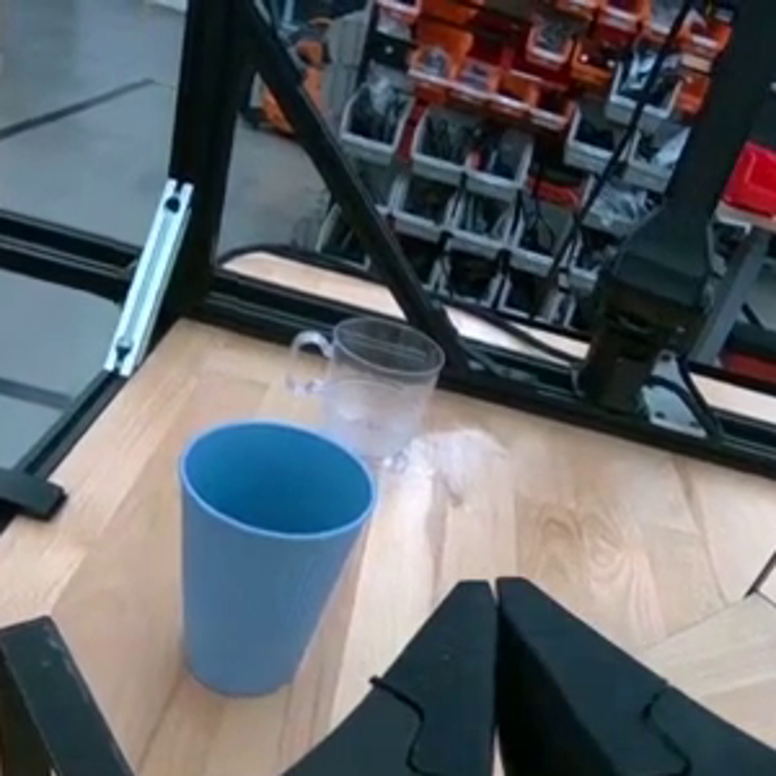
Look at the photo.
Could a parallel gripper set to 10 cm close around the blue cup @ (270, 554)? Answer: yes
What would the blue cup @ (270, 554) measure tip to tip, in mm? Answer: about 120 mm
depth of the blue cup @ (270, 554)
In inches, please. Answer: about 13 in
